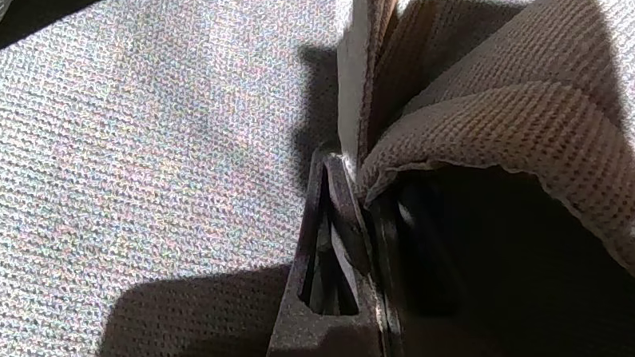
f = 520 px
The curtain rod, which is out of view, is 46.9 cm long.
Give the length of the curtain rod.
The curtain rod is 46.9 cm long.
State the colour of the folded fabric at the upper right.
The folded fabric at the upper right is a brownish beige.
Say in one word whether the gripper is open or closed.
Closed
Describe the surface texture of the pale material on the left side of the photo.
Fine, bumpy knit or weave
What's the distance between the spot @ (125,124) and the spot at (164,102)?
They're about 9 mm apart.
